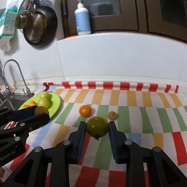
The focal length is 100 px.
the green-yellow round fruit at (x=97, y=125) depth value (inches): 4.2
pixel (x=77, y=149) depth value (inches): 2.9
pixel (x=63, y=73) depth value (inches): 19.1
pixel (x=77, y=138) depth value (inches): 3.3
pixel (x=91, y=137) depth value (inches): 9.8
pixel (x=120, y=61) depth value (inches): 15.3
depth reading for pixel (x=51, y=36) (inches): 14.5
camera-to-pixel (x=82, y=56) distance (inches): 16.3
